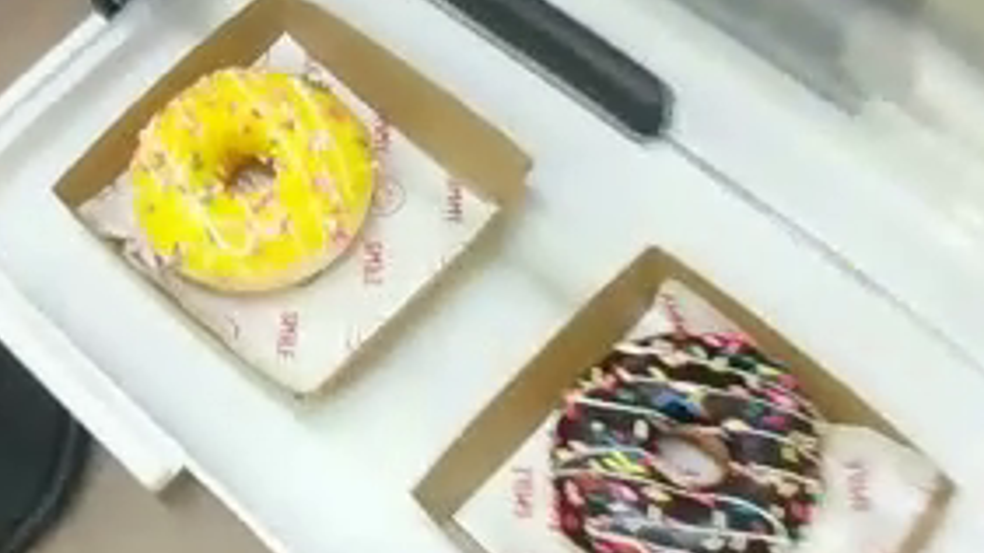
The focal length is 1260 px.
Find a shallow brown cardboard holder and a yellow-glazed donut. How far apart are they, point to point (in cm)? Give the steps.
Shallow brown cardboard holder: at (425, 113), depth ≈ 48.9 cm
Yellow-glazed donut: at (253, 166), depth ≈ 49.4 cm
Gap across the image ≈ 7.0 cm
Depth gap = 49.4 - 48.9 = 0.5 cm
Total distance = sqrt(gap across the image^2 + depth gap^2) = sqrt(7.0^2 + 0.5^2) = 7.0 cm
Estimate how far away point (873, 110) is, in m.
0.301
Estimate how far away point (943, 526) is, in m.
0.412
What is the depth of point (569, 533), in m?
0.407
